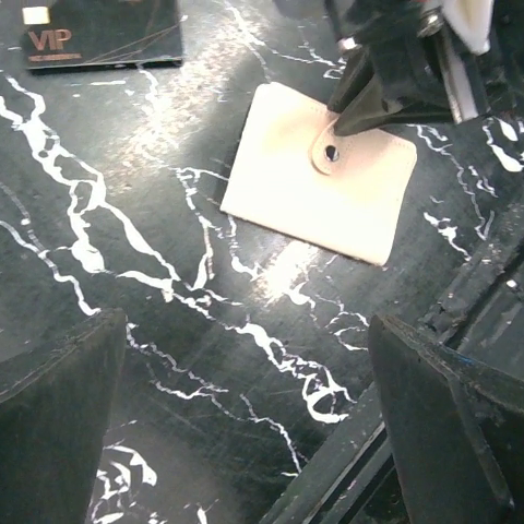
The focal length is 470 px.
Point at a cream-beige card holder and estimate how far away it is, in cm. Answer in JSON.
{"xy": [319, 182], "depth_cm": 27.6}
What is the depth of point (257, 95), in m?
0.27
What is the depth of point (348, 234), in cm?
28.4
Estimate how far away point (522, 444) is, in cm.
6.6
